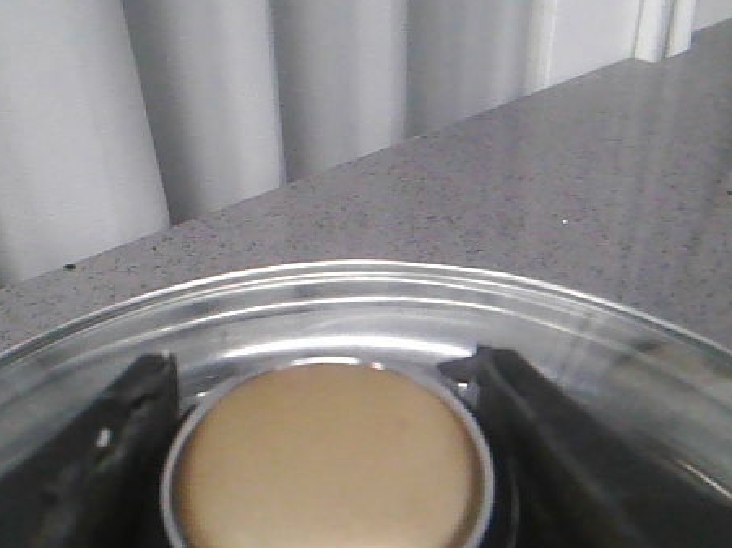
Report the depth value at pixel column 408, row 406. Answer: about 99mm
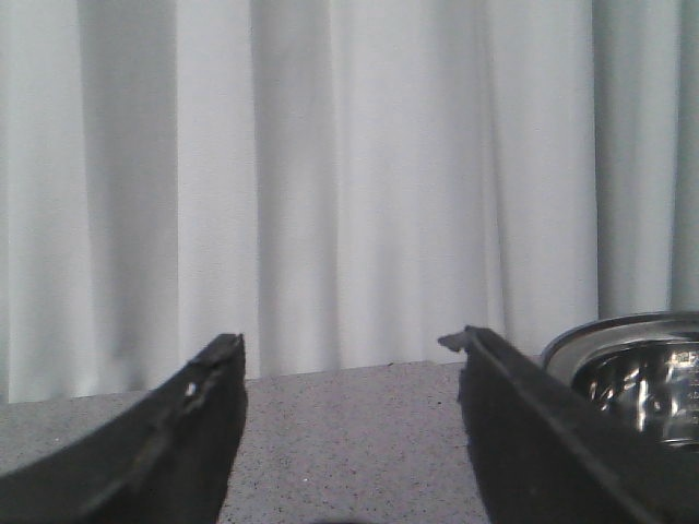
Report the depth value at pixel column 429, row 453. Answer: about 464mm
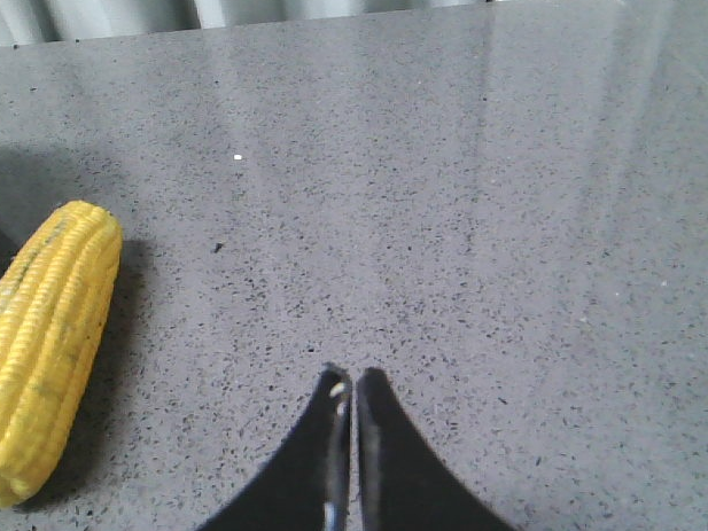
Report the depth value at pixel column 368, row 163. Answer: about 384mm
